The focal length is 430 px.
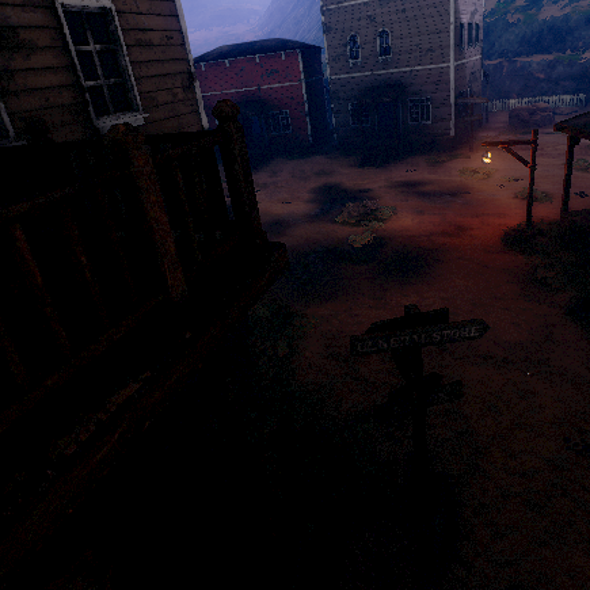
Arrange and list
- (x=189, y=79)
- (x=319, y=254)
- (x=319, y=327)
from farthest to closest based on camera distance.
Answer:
(x=319, y=254) → (x=319, y=327) → (x=189, y=79)

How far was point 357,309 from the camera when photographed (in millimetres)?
11605

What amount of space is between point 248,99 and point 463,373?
25.9 m

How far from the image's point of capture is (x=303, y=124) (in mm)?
28862

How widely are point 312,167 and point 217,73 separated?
9.90 metres

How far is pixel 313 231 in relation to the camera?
667 inches

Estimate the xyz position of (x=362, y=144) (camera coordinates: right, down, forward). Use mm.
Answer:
(4241, -9444, 25822)

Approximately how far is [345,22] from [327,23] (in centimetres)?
123

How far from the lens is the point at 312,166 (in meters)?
26.3

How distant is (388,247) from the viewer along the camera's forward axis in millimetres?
14673

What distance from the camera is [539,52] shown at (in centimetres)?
3742

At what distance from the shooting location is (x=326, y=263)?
1419 cm

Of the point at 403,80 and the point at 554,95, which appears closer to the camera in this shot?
the point at 403,80

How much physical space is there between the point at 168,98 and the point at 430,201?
545 inches

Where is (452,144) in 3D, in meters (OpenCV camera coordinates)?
(9.54, -9.17, 24.79)

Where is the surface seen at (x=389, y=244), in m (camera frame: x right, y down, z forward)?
(3.34, -1.82, 14.87)

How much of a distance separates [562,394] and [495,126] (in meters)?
27.7

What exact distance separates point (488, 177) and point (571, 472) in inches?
650

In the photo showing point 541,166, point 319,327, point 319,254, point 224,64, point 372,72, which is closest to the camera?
point 319,327

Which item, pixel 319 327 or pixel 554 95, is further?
pixel 554 95

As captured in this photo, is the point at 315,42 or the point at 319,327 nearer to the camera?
the point at 319,327

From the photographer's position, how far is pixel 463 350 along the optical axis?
31.1 feet

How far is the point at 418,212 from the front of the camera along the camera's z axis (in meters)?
17.2
